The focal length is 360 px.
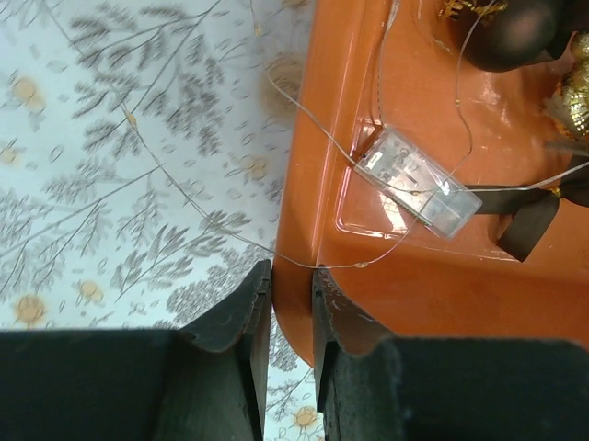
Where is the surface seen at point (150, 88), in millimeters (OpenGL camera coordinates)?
(-87, 82, -214)

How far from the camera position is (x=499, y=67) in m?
0.183

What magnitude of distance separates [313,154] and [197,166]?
0.417 ft

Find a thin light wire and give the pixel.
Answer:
(191, 202)

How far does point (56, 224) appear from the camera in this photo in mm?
234

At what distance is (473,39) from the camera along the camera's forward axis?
178 mm

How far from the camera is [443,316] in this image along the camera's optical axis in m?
0.178

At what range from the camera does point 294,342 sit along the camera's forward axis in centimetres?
14.6

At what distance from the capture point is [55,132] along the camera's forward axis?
218 mm

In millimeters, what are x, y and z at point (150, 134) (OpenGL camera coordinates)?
(-90, 56, -222)

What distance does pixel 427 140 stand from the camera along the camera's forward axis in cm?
21.8

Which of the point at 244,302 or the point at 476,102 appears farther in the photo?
the point at 476,102

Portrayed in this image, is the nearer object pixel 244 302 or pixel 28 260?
pixel 244 302

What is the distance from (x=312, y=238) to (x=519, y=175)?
0.547 ft

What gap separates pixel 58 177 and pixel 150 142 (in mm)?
64

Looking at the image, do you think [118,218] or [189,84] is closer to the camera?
[189,84]

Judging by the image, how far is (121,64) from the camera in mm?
210

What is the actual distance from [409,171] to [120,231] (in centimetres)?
19.0
